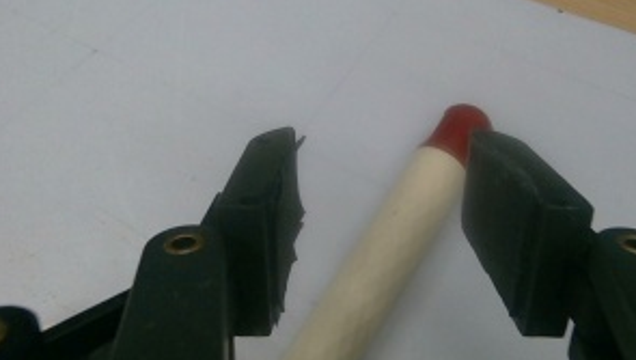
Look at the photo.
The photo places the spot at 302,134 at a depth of 0.210m.
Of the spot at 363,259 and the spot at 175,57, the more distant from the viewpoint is the spot at 175,57.
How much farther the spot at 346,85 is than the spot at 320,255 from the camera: 0.045m.
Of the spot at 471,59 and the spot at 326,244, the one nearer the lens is the spot at 326,244.
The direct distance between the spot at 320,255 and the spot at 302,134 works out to 0.058m.
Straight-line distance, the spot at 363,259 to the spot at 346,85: 0.099m.
